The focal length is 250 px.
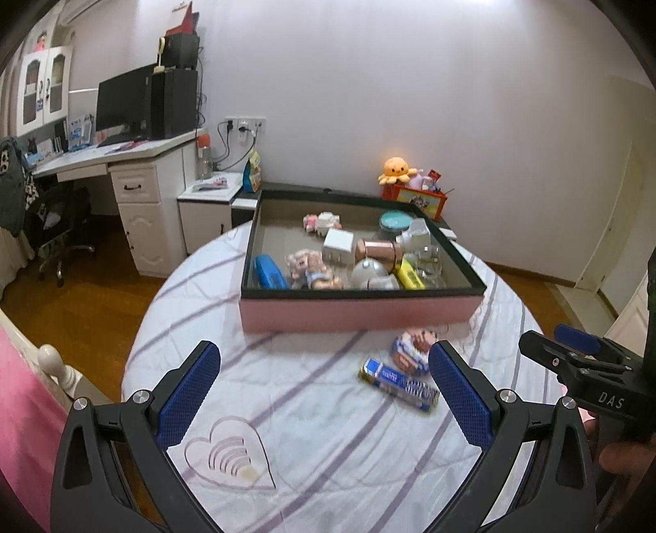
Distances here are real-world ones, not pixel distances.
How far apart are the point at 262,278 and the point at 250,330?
68 millimetres

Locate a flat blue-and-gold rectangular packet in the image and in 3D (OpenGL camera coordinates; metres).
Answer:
(400, 384), at (0.070, -0.103, -0.202)

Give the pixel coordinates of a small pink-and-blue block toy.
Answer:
[412, 355]

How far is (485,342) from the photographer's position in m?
0.263

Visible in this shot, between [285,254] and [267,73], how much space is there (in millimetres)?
1259

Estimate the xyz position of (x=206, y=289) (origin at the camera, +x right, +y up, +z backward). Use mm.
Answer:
(-134, -23, -273)

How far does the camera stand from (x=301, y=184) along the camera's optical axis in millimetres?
1434

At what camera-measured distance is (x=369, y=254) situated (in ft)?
1.002

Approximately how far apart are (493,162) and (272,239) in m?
1.633

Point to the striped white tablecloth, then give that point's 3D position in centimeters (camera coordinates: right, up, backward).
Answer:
(230,369), at (-8.1, -8.8, -20.2)

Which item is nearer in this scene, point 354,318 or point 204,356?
point 204,356

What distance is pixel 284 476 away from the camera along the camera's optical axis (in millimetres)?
136

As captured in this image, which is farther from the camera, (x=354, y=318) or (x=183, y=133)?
(x=183, y=133)

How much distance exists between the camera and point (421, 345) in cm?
23.2

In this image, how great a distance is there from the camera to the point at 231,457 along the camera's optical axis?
5.49 inches

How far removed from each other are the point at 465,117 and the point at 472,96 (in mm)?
151

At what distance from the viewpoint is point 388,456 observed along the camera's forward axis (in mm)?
155

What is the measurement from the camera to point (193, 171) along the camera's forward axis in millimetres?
1192

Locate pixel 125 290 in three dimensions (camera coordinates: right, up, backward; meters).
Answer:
(-1.090, -0.117, -1.092)

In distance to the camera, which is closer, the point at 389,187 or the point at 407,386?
the point at 407,386
